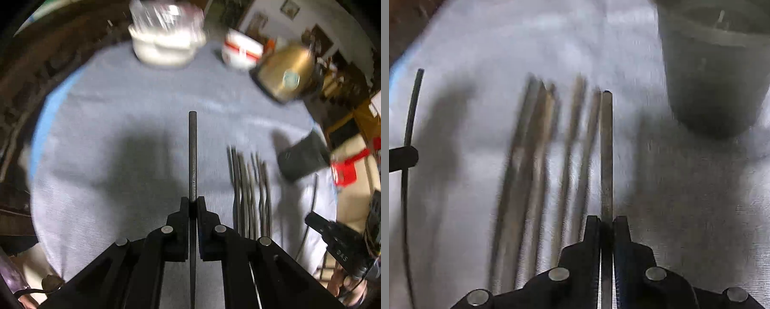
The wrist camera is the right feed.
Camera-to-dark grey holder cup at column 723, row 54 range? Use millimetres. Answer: 96
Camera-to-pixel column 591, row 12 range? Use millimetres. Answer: 268
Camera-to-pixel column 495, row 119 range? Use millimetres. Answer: 250
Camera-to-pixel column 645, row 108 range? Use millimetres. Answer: 198
